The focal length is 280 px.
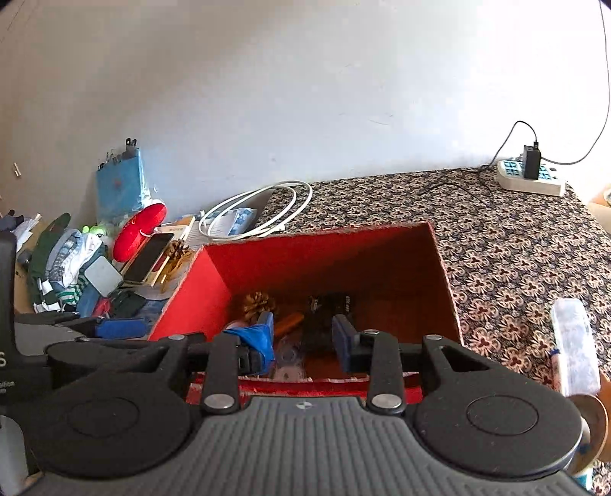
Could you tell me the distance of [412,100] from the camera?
545mm

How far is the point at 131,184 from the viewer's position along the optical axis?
72.0cm

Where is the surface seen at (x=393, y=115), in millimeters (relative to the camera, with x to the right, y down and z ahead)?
(201, -305, 578)

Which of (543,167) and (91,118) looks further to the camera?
(91,118)

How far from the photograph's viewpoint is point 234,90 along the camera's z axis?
601 millimetres

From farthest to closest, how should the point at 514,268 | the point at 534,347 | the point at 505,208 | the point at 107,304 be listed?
the point at 107,304
the point at 505,208
the point at 514,268
the point at 534,347

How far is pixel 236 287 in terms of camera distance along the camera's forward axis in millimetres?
413

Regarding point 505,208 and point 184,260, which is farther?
point 184,260

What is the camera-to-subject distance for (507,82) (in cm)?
44.4

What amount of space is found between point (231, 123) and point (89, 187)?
0.677 metres

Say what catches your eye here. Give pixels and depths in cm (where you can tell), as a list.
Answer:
- white power strip (540, 186): 44.3 cm
- clear plastic tube (574, 343)
- patterned counter (508, 252): 37.9 cm

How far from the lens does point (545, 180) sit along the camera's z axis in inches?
17.22

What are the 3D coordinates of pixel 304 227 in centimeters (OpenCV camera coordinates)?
(0.0, -4.2, 57.5)

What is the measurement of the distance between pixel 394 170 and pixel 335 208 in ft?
0.653

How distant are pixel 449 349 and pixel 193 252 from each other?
613 mm

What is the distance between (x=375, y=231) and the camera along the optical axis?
0.313 m

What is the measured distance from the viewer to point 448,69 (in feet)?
1.554

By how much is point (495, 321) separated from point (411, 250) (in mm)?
156
